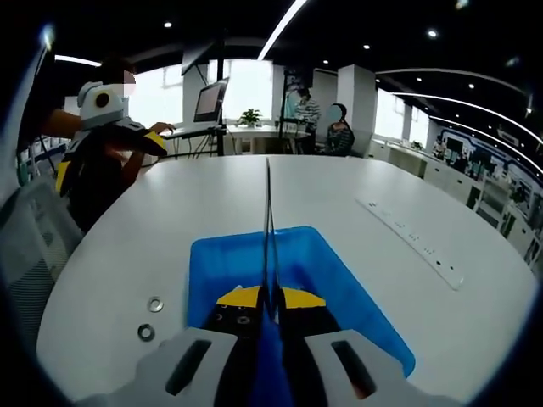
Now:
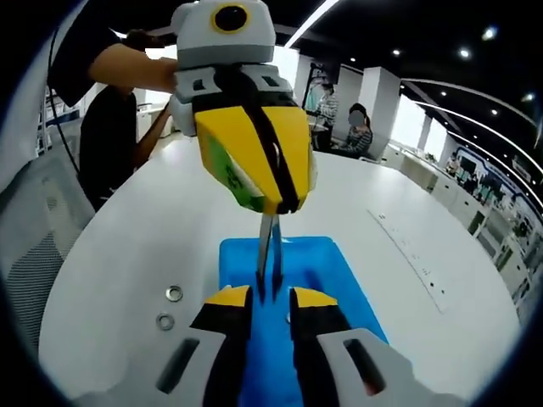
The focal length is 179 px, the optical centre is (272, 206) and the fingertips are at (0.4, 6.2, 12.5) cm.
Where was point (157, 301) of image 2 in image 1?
[139, 312]
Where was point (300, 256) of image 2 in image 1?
[285, 250]
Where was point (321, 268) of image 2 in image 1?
[306, 261]
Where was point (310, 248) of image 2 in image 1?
[292, 240]
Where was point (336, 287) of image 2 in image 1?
[325, 279]
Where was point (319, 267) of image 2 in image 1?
[304, 260]
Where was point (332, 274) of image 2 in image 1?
[318, 266]
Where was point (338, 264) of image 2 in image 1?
[325, 254]
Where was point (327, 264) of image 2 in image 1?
[312, 257]
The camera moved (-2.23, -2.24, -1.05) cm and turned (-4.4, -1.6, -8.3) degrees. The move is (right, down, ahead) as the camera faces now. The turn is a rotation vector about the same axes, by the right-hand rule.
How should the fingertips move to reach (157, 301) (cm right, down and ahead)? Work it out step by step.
Same point in image 1: (139, 312)
Lens distortion: too large to triangulate
Depth ≈ 14.0 cm
Right of the camera ≈ -12.1 cm
Down from the camera ≈ 9.9 cm
From the fingertips = (right, down, depth) - fingertips = (-12.1, 9.9, 14.0) - (0.4, 6.2, 12.5) = (-12.5, 3.7, 1.5) cm
If I closed now, would that point be between the fingertips? no
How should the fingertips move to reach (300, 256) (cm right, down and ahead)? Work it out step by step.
Same point in image 1: (285, 250)
Lens distortion: small
Without the rotation = (285, 250) rotated by (4.4, 1.6, 8.3) degrees = (284, 238)
Shift in y = 238 - 256 = -18 px
Pixels from centre = 238 - 206 = 32 px
Depth = (focal length · move down - pixels from centre · move ahead) / shift = (179 · (-2.24) - 32 · (-1.05)) / (-18) = (-400.96 - (-33.6)) / (-18) = -367.36 / (-18) = 20.4 cm
Right of the camera = (x - centre x) · depth / focal length = (300 - 272) · 20.4 / 179 = 3.2 cm
Down from the camera = (y - centre y) · depth / focal length = (256 - 206) · 20.4 / 179 = 5.7 cm
From the fingertips = (right, down, depth) - fingertips = (3.2, 5.7, 20.4) - (0.4, 6.2, 12.5) = (2.8, -0.5, 7.9) cm
If I closed now, would that point be between the fingertips? no
